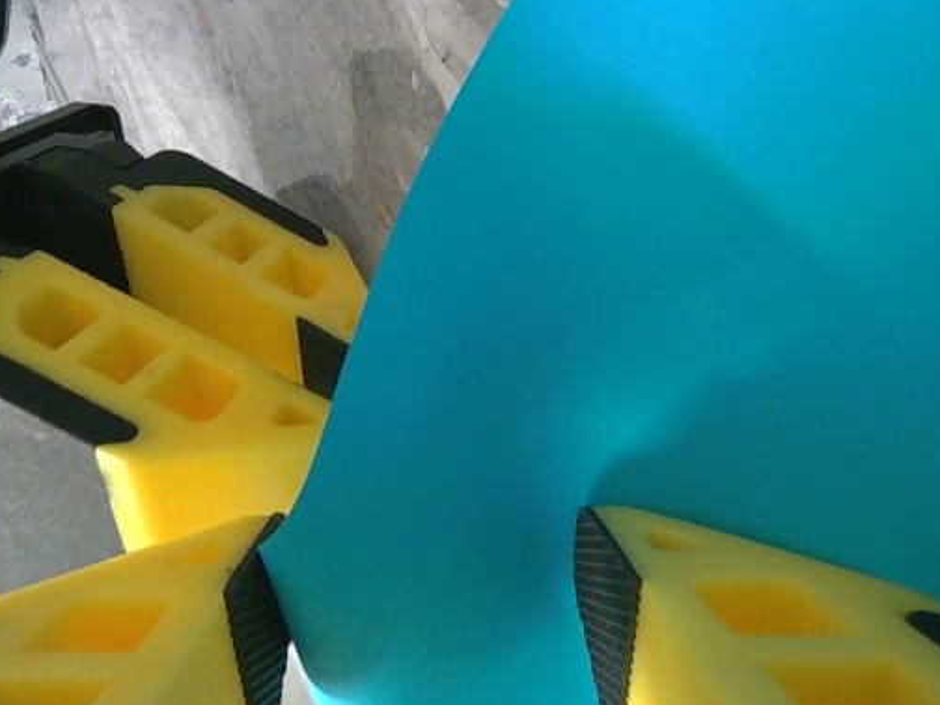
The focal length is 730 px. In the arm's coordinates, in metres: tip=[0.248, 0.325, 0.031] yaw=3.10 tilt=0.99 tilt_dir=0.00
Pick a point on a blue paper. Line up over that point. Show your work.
Blue paper: pixel (702, 273)
Where the gripper would land: (437, 541)
Offset right in the picture ≈ 0.019 m
Offset up in the picture ≈ 0.042 m
Picture right, in the arm's axes = (cos(yaw), sin(yaw)) = (cos(3.10), sin(3.10)) = (-0.999, 0.042)
Picture up, in the arm's axes = (-sin(yaw), cos(yaw)) = (-0.042, -0.999)
Move = offset right × picture right + offset up × picture up = 0.019 × (-0.999, 0.042) + 0.042 × (-0.042, -0.999) = (-0.021, -0.041) m
Goal = tip + move = (0.248, 0.325) + (-0.021, -0.041) = (0.227, 0.284) m
Length of the move = √((-0.021)² + (-0.041)²) = 0.046 m
Lined up before moving (within 0.02 m)? 0.046 ≥ 0.02, so no
